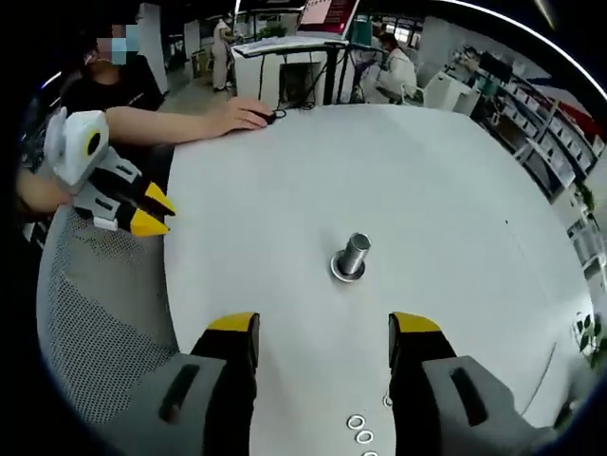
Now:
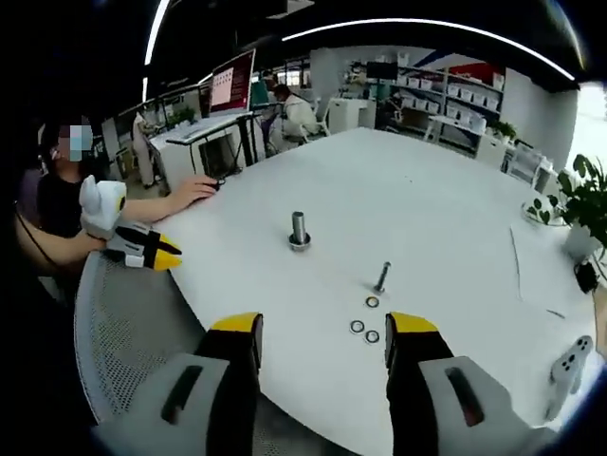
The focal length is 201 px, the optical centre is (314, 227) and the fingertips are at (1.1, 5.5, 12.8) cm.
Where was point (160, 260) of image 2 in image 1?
[138, 226]
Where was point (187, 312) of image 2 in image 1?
[164, 295]
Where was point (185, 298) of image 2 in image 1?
[165, 278]
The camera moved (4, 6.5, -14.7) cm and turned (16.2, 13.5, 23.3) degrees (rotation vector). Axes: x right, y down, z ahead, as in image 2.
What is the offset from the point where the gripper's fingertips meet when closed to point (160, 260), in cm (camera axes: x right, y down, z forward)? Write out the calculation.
In image 1: (138, 226)
Lens distortion: too large to triangulate
Estimated depth ≈ 23.7 cm
Right of the camera ≈ -23.4 cm
Down from the camera ≈ 5.1 cm
From the fingertips = (right, down, depth) − fingertips = (-23.4, 5.1, 23.7) − (1.1, 5.5, 12.8) = (-24.5, -0.4, 10.9) cm
Between the fingers? no
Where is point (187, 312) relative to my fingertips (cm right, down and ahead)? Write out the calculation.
In image 1: (164, 295)
Lens distortion: too large to triangulate
Estimated depth ≈ 24.9 cm
Right of the camera ≈ -20.0 cm
Down from the camera ≈ 13.3 cm
From the fingertips = (right, down, depth) − fingertips = (-20.0, 13.3, 24.9) − (1.1, 5.5, 12.8) = (-21.1, 7.8, 12.1) cm
Between the fingers? no
